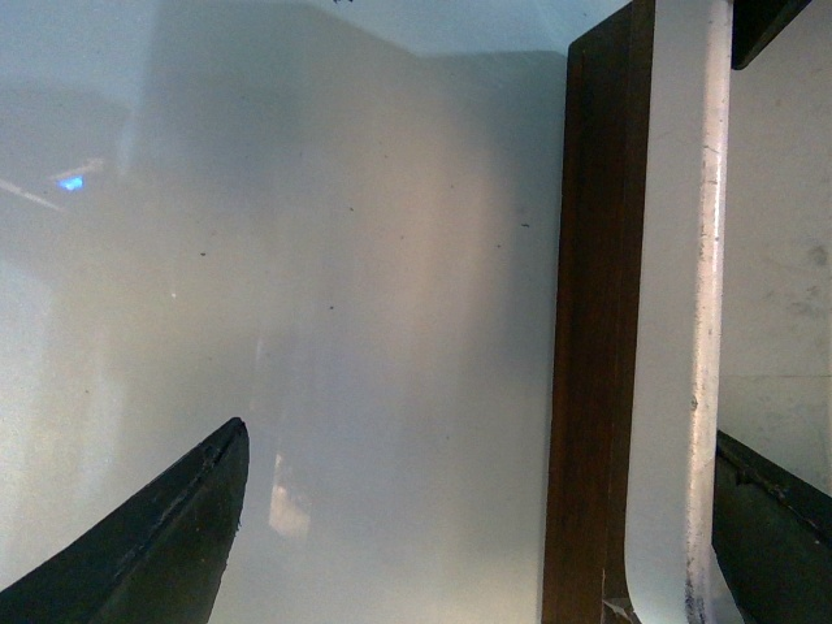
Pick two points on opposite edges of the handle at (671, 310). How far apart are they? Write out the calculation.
Actual size ~ 1.3 cm
Edge pixels: (640, 310), (720, 312)
Size in pixels = sqrt((720 - 640)**2 + (312 - 310)**2) = 80 px
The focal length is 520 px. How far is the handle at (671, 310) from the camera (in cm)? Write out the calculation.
Distance = focal length * actual size / size in pixels = 520 * 1.3 / 80 = 8.4 cm
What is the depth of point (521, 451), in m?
0.270
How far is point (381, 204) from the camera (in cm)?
24.3
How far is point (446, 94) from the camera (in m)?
0.265
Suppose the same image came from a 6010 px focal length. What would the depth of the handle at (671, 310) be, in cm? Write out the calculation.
Distance = focal length * actual size / size in pixels = 6010 * 1.3 / 80 = 97.7 cm
